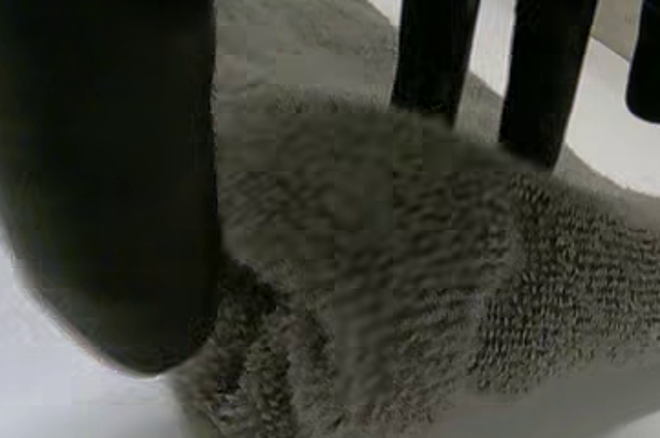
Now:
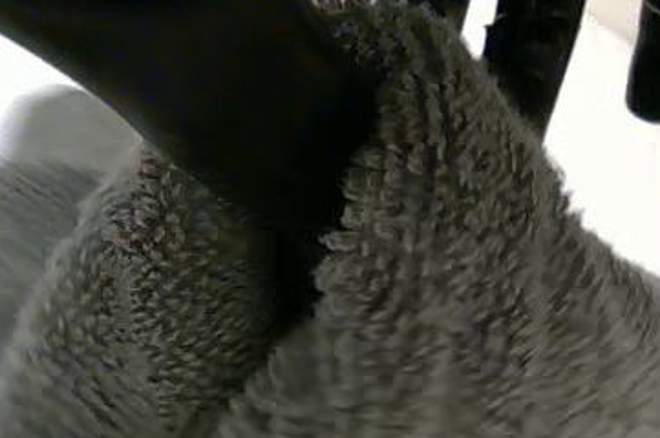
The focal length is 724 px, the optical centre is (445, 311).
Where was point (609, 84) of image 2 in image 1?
out of view
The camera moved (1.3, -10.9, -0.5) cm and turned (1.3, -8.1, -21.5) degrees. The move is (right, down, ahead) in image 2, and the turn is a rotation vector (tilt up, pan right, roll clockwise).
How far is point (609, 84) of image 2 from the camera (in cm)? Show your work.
Match in image 1: out of view, so can't triangulate
Estimated depth ~ 69.2 cm
